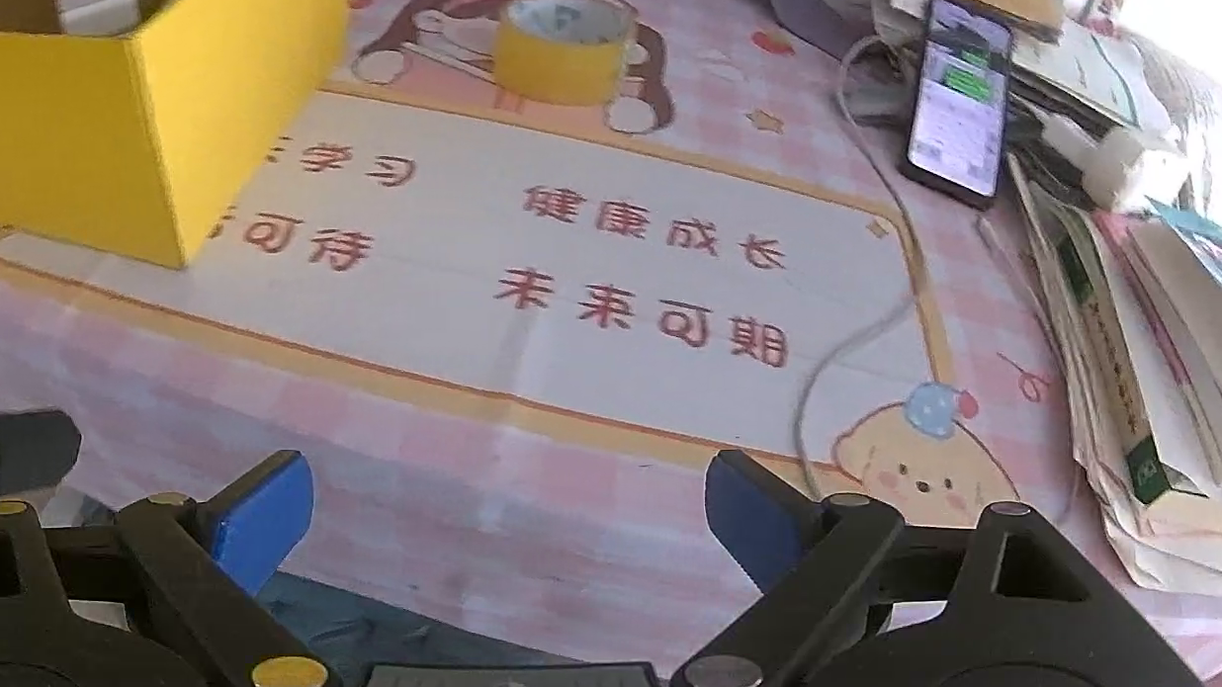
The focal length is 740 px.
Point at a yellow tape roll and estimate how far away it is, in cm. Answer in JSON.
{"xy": [563, 50], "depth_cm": 41.1}
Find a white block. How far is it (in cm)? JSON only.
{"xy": [98, 7], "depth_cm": 38.2}
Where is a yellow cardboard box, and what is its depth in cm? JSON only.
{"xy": [66, 103], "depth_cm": 25.3}
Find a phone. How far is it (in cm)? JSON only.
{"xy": [958, 97], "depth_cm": 43.3}
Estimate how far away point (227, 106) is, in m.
0.315
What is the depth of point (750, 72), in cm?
50.3
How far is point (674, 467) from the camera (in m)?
0.271
